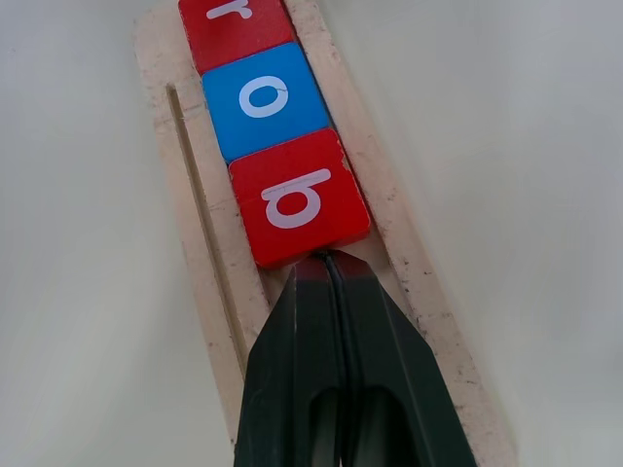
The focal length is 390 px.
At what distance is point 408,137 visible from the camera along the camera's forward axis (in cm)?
12.3

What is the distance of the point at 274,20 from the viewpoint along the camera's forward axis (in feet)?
0.387

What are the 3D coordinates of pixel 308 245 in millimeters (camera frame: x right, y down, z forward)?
(0, 3, 94)

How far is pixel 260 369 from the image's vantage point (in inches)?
2.47

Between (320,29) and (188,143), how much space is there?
2.22 inches

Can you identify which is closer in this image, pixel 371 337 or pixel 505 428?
pixel 371 337

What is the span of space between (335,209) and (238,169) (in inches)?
1.11

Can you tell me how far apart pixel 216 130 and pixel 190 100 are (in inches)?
0.92

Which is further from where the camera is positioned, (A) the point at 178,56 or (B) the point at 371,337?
(A) the point at 178,56

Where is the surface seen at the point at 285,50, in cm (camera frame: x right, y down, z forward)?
(-0.6, -5.5, 11.4)

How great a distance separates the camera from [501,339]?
0.103m

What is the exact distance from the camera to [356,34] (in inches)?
5.35

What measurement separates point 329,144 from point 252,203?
0.026 m

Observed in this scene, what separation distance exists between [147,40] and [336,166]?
87 mm

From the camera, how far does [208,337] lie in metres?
0.105

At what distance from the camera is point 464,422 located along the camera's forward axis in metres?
0.084

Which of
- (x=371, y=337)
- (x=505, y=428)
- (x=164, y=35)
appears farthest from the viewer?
(x=164, y=35)

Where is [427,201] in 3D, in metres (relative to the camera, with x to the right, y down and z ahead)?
(0.037, -0.009, 0.117)

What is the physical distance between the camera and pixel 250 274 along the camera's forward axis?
101 millimetres

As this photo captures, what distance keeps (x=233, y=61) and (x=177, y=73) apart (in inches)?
0.94

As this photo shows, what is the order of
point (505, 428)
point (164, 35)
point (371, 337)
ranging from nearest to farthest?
point (371, 337) → point (505, 428) → point (164, 35)

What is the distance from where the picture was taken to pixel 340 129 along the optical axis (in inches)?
4.52
